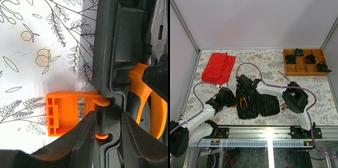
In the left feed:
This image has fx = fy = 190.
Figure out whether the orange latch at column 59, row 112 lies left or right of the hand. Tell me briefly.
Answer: The orange latch at column 59, row 112? left.
